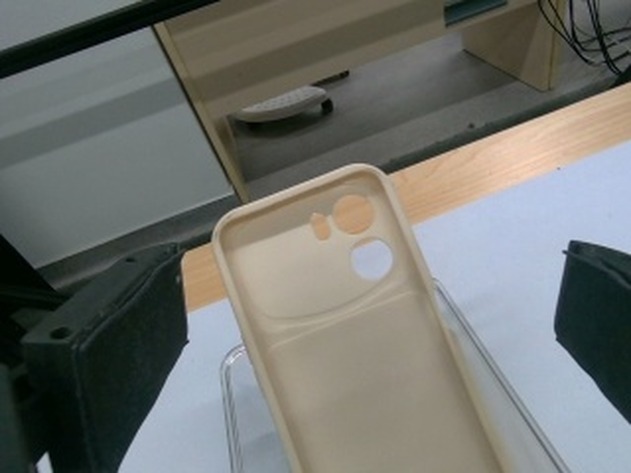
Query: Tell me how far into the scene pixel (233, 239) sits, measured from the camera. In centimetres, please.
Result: 18.8 cm
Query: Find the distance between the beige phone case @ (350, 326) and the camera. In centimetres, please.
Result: 18.3 cm
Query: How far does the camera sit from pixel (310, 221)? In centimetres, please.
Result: 19.2 cm
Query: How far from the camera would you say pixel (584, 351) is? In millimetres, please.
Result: 85 mm
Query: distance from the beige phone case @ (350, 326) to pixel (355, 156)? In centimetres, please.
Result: 140.8 cm
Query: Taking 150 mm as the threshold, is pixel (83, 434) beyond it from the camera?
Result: Nope
